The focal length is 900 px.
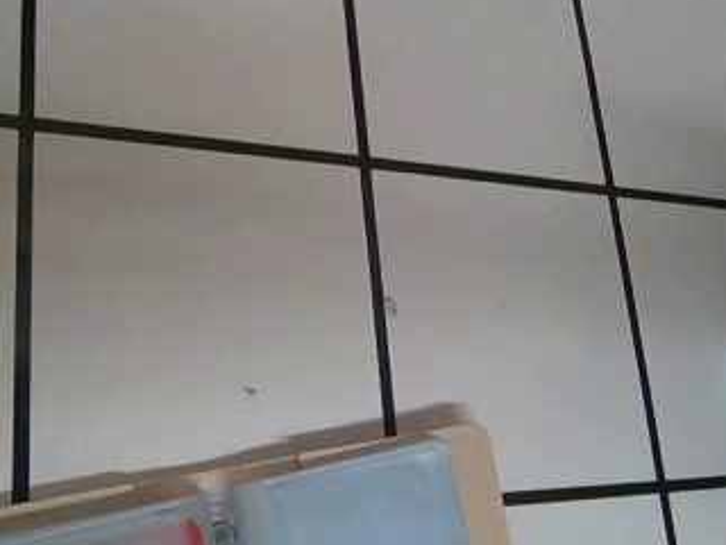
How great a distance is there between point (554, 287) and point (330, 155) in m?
0.087

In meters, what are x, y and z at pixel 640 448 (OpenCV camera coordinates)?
(0.088, 0.056, 0.296)

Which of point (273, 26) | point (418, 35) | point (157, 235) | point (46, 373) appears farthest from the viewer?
point (418, 35)

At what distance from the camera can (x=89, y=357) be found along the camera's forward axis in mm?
214

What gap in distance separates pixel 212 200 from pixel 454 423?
0.094 m

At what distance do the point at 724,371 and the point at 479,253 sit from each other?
0.107m

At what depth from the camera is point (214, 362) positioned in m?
0.230

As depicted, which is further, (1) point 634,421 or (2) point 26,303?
(1) point 634,421

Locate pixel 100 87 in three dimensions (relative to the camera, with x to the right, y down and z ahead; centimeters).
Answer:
(-7.0, -4.9, 23.3)

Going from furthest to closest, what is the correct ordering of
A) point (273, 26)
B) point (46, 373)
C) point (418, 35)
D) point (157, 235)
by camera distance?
point (418, 35)
point (273, 26)
point (157, 235)
point (46, 373)

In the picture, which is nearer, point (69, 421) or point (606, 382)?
point (69, 421)

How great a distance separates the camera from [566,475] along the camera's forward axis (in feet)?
0.911

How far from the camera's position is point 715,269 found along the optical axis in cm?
33.6

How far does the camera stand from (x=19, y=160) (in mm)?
217

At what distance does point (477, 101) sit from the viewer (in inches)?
11.80

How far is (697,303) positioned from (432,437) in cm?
12.9

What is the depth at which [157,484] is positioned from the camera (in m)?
0.214

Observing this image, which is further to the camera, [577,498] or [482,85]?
[482,85]

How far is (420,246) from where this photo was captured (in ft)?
0.894

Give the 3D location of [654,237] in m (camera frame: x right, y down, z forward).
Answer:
(0.102, -0.013, 0.325)

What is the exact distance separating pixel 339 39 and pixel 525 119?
72 millimetres

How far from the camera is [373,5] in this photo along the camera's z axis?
0.288 metres

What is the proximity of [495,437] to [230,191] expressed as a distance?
10.5cm
